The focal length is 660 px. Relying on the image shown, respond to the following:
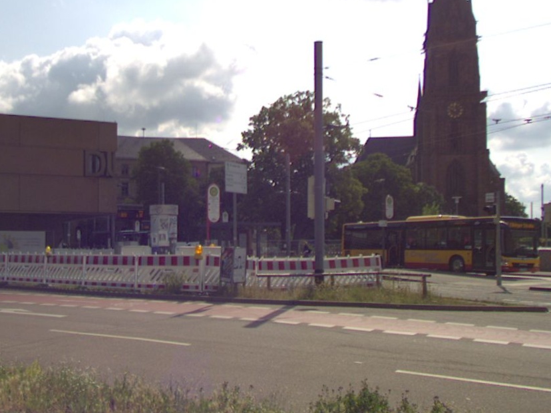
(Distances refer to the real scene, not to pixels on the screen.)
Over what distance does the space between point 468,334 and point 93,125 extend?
2563 cm

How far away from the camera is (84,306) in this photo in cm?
1527

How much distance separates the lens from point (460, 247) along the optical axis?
1343 inches

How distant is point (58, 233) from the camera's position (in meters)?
35.9

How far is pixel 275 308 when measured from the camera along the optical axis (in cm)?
1503

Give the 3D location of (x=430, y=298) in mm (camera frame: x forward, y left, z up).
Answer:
(17862, -3896, -2319)

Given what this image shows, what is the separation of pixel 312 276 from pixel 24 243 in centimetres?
1675

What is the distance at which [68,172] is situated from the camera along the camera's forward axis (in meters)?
32.5

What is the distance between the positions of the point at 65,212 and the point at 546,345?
26182 millimetres

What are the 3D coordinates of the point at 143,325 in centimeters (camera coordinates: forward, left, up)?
(1180, 241, -210)

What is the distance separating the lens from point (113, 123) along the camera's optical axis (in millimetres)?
33764

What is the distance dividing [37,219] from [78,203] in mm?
4097

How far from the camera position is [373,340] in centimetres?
1060

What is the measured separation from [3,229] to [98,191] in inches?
229

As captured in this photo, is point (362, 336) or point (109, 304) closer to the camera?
point (362, 336)

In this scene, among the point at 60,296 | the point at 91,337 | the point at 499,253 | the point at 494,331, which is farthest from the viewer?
the point at 499,253

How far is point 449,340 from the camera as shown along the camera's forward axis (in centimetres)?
1080

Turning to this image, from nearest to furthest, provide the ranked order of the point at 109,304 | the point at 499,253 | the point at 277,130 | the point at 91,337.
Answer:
the point at 91,337 → the point at 109,304 → the point at 499,253 → the point at 277,130

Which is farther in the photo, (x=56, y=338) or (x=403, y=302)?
(x=403, y=302)

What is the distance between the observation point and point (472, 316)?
1438 cm

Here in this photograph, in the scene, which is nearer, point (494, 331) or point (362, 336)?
point (362, 336)

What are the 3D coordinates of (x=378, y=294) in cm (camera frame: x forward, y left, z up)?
(1743, -256, -217)

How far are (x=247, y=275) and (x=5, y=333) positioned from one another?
27.2 ft
